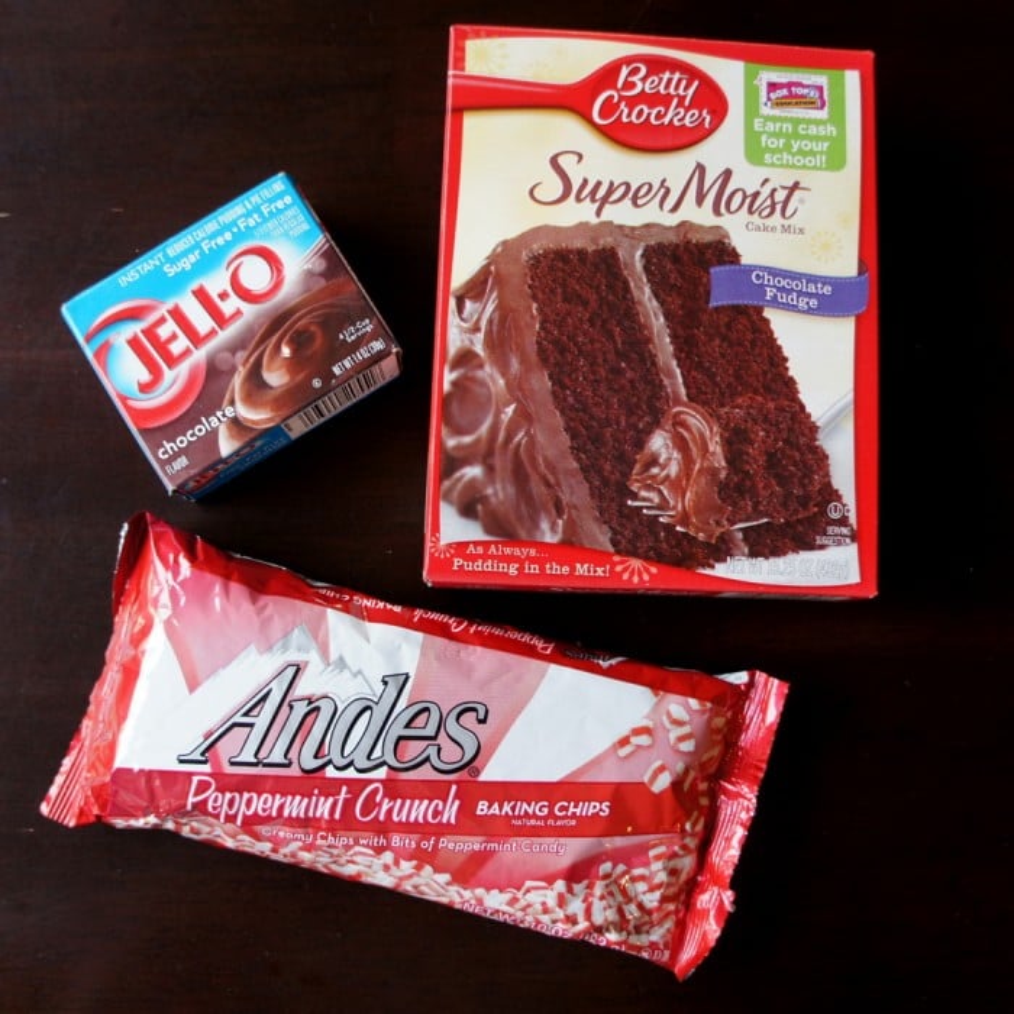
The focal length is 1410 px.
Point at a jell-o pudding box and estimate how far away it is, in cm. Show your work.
Position in the image: (233, 338)
Endpoints: (115, 404), (349, 268)
Size in pixels = √((349 − 115)² + (404 − 268)²) = 271 px
Real size ≈ 9.1 cm
Distance from the camera = focal length × real size / size in pixels = 1410 × 9.1 / 271 = 47.3 cm
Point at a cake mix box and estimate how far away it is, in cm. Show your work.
Position in the image: (655, 317)
Endpoints: (651, 39), (664, 591)
Size in pixels = √((664 − 651)² + (591 − 39)²) = 552 px
Real size ≈ 18.5 cm
Distance from the camera = focal length × real size / size in pixels = 1410 × 18.5 / 552 = 47.3 cm
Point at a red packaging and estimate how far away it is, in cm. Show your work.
Position in the image: (419, 753)
Endpoints: (106, 672), (743, 829)
Size in pixels = √((743 − 106)² + (829 − 672)²) = 656 px
Real size ≈ 21.9 cm
Distance from the camera = focal length × real size / size in pixels = 1410 × 21.9 / 656 = 47.1 cm
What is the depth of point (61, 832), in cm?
49.2
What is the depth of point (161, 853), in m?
0.49
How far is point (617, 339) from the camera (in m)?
0.48
